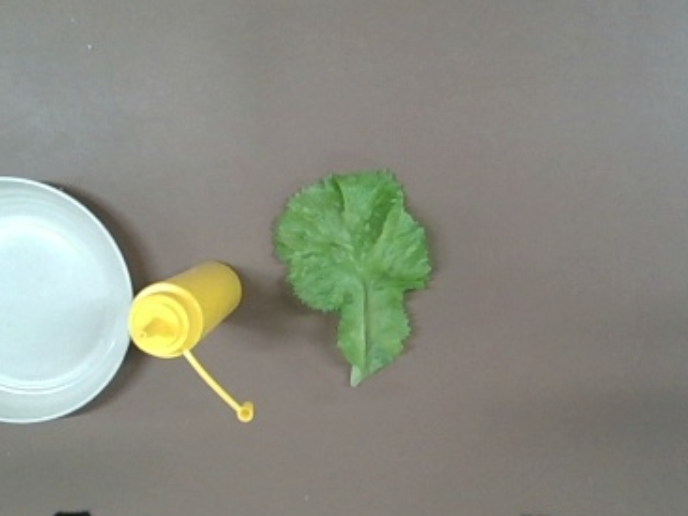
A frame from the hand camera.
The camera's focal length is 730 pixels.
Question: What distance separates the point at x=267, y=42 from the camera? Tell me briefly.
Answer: Somewhere near 570mm.

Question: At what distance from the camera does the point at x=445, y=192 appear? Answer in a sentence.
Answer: I'd say 577mm.

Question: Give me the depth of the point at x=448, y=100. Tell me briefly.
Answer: 568mm.

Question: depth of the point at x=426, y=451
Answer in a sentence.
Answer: The point at x=426, y=451 sits about 603mm away.

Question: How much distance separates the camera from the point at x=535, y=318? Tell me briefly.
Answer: Depth: 584mm.

